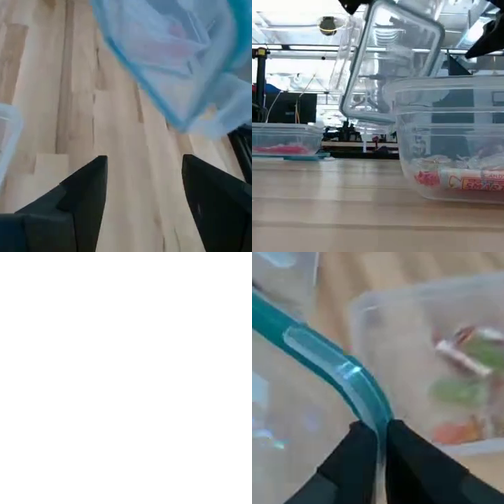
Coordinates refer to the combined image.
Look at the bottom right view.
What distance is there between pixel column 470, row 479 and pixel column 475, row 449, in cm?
35 centimetres

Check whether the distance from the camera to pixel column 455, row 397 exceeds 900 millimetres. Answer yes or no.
No

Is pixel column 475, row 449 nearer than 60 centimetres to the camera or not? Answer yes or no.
Yes

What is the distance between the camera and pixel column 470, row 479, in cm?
7 centimetres

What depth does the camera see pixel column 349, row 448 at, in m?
0.09 metres

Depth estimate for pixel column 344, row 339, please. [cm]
48 centimetres

